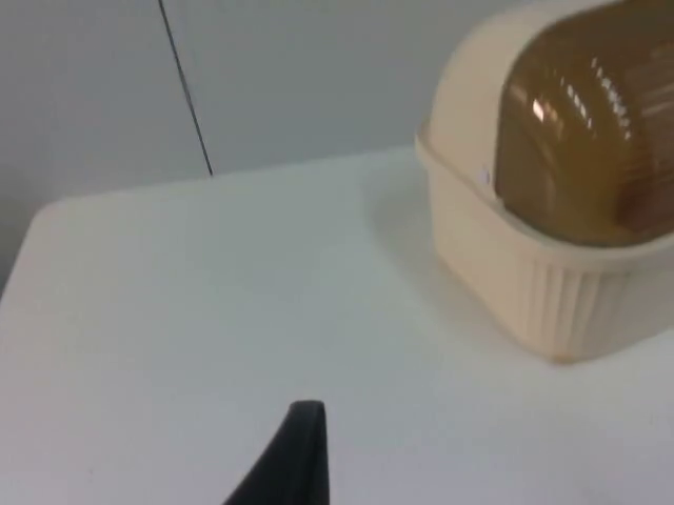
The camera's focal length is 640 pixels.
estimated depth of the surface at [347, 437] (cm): 49.5
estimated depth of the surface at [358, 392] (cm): 52.7
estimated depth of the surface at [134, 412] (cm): 53.5
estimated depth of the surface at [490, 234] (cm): 51.5
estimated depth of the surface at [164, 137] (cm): 77.2
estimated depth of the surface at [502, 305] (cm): 55.4
